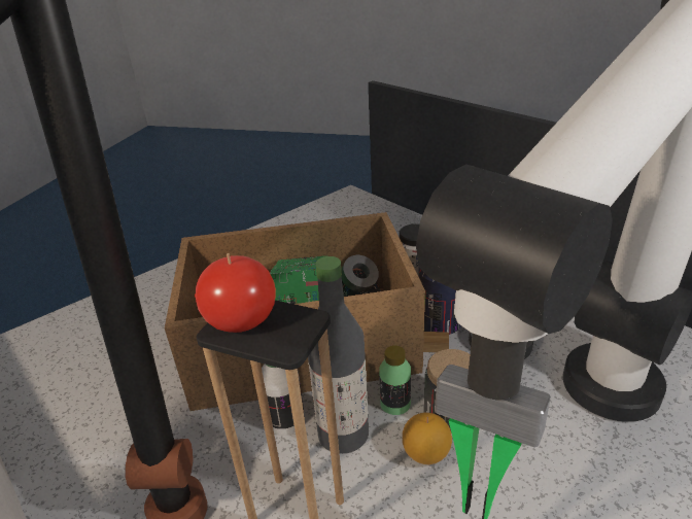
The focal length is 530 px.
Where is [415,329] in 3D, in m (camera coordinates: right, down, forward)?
(0.109, 0.109, 0.835)

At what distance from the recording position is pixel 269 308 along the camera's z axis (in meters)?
0.50

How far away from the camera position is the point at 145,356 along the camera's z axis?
1.877 ft

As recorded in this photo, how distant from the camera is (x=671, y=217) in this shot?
645mm

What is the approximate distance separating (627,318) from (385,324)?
0.34m

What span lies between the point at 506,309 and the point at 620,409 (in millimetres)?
469

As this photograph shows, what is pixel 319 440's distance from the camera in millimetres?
781

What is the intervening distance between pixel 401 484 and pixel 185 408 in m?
0.36

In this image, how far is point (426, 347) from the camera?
92.5 centimetres

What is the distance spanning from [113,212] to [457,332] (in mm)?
650

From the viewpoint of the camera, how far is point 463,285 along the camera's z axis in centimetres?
44.0

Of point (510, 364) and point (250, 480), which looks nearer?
point (510, 364)

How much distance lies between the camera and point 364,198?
57.29 inches

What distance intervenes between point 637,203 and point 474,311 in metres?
0.37

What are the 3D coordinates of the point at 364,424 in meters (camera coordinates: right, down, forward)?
(0.026, 0.234, 0.757)

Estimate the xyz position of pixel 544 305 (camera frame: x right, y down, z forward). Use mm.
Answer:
(144, 33, 385)

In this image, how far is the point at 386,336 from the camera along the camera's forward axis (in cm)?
83.3

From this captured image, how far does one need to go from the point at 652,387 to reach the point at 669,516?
0.625 feet

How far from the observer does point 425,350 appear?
0.93 meters
